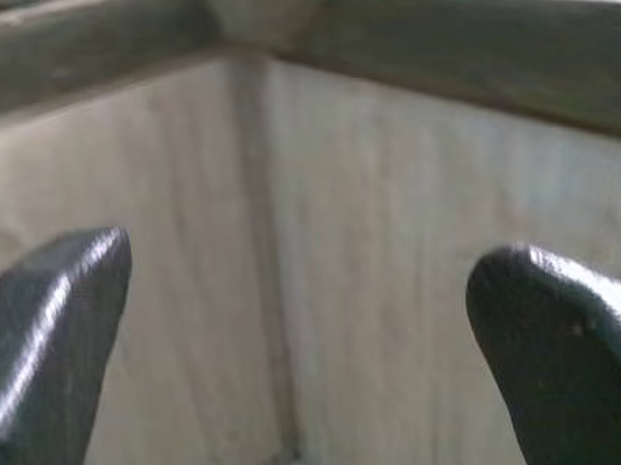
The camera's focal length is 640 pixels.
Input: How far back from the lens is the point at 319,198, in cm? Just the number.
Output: 72.9
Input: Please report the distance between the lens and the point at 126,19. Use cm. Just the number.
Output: 59.2
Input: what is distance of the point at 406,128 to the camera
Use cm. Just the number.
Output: 58.3
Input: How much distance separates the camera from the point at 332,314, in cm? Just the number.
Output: 81.9
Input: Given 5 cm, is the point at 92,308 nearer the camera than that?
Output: no
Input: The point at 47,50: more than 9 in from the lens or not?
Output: yes
